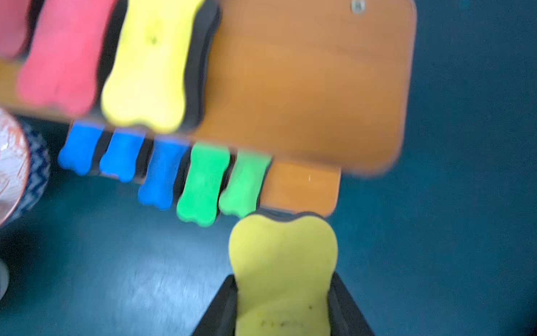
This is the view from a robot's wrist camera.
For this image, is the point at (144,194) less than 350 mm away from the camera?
yes

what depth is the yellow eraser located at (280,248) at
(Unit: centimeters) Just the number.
8.4

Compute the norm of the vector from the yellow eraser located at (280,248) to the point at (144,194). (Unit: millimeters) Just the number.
204

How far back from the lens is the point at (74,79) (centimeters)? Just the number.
10.8

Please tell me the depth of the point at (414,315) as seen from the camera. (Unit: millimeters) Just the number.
251

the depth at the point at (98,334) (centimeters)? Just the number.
26.6

